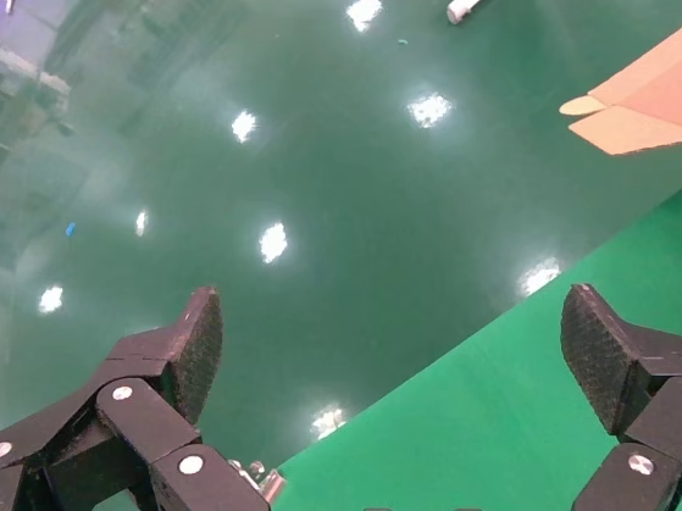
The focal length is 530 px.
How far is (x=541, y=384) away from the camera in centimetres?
38.0

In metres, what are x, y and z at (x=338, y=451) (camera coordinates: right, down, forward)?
(-0.002, 0.177, 0.473)

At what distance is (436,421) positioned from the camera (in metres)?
0.424

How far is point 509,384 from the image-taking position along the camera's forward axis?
1.295 feet

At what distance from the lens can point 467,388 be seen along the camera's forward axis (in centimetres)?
41.5

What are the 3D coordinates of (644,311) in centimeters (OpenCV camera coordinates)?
(20.7, 3.8, 35.1)

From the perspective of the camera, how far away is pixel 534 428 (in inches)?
14.70

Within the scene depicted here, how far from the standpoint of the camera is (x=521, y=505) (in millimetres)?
363

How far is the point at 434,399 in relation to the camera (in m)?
0.430

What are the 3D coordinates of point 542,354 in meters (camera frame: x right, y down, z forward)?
(0.150, 0.074, 0.387)

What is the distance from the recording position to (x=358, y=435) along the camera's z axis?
465mm

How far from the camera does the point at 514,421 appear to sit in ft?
1.260
